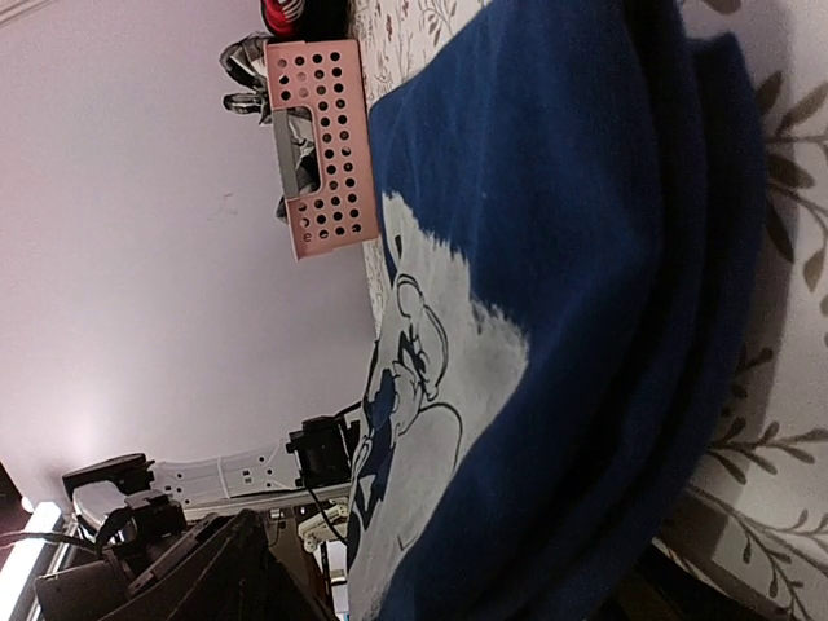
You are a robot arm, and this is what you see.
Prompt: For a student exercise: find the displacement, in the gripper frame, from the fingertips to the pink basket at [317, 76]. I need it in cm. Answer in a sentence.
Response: Expressed in the hand's own frame, the displacement to the pink basket is 8.6 cm to the left, 12.4 cm up and 33.6 cm forward.

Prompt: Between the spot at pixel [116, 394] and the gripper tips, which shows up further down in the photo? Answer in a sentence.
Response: The gripper tips are further down in the photo.

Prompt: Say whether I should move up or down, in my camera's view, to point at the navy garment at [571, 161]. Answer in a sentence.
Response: To point straight at the navy garment, the robot's hand shifts in its camera picture up.

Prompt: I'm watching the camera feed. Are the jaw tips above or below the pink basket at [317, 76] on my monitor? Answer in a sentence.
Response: The jaw tips appear below the pink basket at [317, 76] in the picture.

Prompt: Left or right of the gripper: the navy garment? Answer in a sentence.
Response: Horizontally, the navy garment is offset from the gripper to the right.

